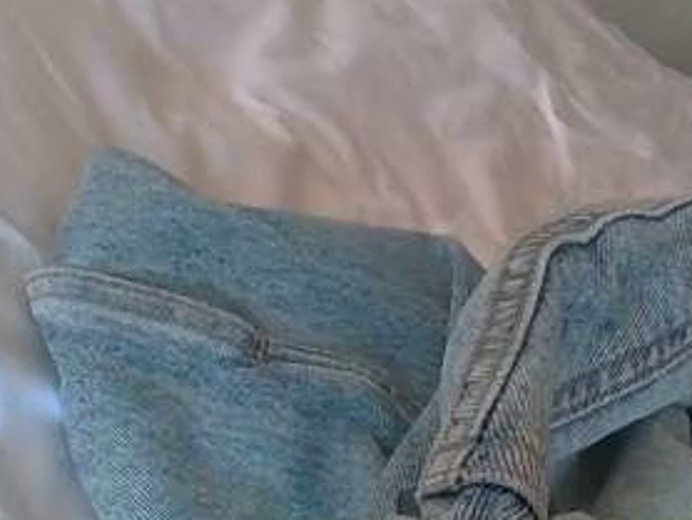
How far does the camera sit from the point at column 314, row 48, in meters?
Somewhere near 0.629 m.

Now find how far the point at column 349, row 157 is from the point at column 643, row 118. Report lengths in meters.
It's about 0.645 m.

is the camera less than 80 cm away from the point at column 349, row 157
Yes.

